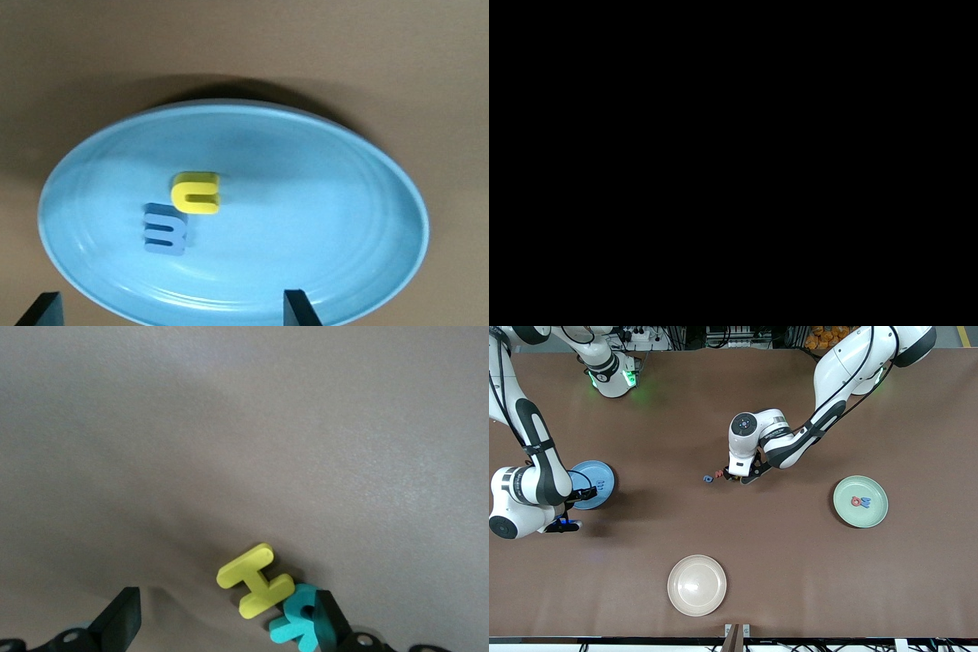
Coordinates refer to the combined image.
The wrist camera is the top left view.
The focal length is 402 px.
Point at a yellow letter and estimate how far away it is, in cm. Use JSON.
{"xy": [195, 190], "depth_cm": 19.9}
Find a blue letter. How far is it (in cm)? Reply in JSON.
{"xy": [167, 229], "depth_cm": 22.4}
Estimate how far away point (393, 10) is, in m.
0.144
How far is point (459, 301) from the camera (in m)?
0.267
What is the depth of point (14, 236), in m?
0.257
